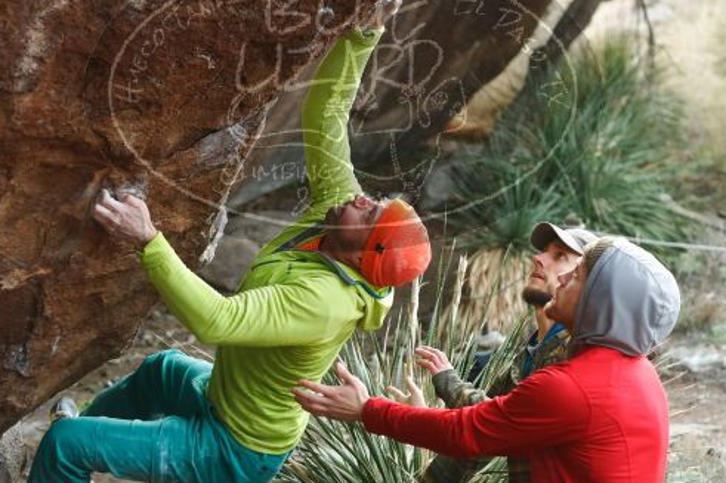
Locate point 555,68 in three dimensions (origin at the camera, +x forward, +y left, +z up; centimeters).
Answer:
(834, -102, 92)

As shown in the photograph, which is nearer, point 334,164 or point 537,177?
point 334,164

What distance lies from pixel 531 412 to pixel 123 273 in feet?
4.45

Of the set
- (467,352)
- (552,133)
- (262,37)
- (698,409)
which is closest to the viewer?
(262,37)

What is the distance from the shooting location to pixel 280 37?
413 centimetres

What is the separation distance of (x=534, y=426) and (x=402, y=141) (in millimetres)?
4133

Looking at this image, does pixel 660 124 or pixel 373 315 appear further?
pixel 660 124

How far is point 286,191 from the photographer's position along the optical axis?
10207 mm

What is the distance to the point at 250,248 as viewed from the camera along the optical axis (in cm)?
980

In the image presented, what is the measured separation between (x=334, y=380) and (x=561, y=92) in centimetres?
385

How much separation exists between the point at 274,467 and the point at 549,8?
688cm

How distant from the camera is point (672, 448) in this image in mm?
7811

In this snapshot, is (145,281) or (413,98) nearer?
(145,281)

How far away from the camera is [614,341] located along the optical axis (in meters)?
3.72

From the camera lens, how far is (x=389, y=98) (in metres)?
7.18

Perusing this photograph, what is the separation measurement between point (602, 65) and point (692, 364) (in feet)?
9.58

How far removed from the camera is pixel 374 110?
23.2ft

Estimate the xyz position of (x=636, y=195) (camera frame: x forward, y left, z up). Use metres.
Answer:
(11.39, -1.99, 0.33)

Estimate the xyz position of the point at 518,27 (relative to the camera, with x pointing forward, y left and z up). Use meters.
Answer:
(7.24, -0.72, 0.99)

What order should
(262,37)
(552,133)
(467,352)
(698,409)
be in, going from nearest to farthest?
(262,37), (467,352), (698,409), (552,133)

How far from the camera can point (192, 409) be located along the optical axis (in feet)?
15.1

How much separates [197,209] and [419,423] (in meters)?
0.95

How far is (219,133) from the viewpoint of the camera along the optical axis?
427cm
